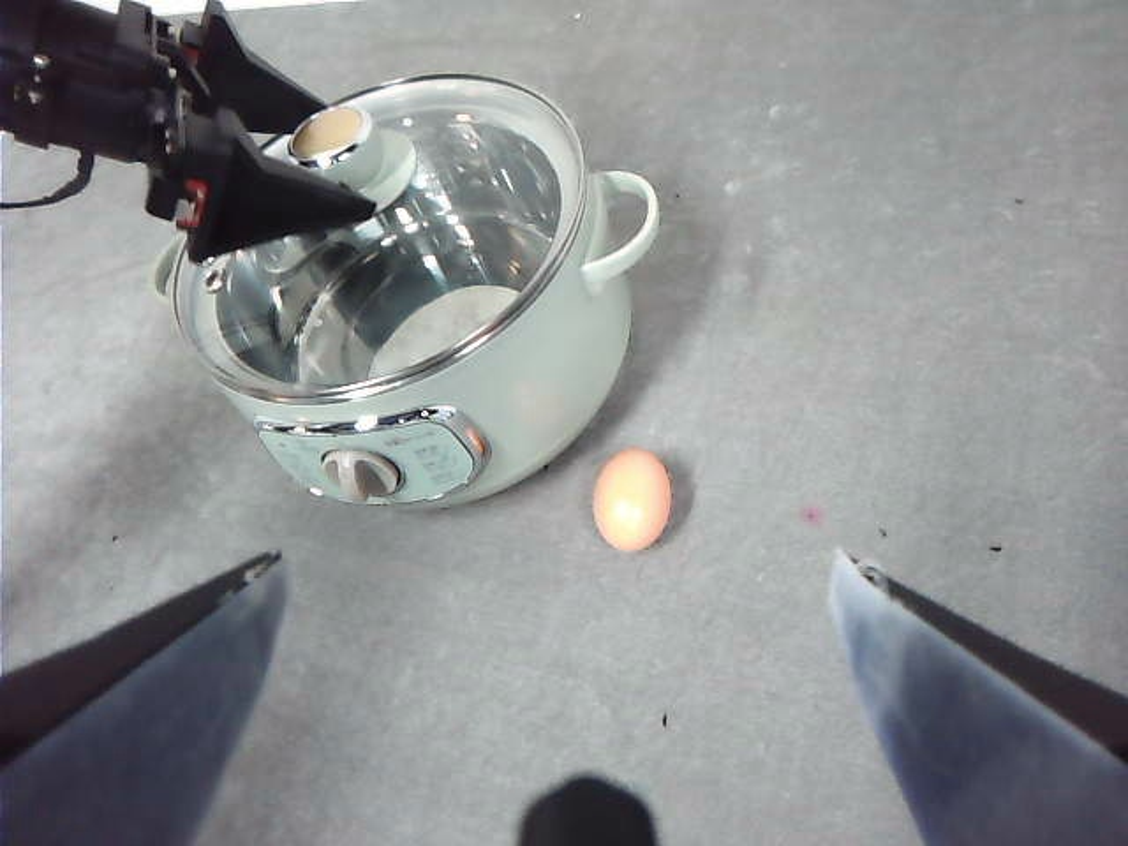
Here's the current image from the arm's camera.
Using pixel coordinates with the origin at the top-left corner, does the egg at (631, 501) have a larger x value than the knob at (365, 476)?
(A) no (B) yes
B

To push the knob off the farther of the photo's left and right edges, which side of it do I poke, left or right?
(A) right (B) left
B

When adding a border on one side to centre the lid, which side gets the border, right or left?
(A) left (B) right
A

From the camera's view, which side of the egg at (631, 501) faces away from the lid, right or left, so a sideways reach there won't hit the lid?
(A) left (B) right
B

